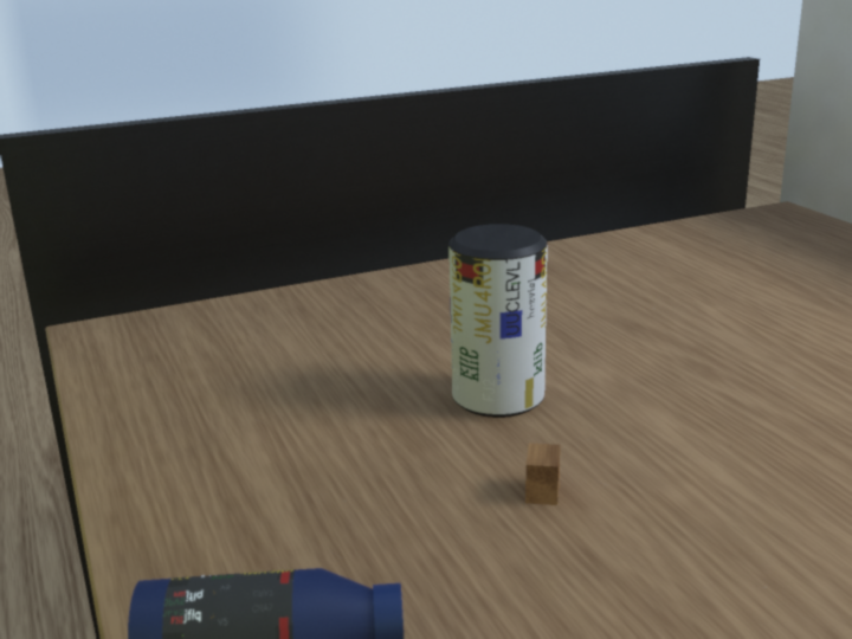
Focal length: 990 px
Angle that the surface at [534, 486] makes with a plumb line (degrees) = 0
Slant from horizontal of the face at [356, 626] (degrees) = 65
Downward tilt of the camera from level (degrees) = 23
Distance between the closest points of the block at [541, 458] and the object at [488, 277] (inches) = 3.1
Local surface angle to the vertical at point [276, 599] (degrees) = 66
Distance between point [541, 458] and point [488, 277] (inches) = 5.0
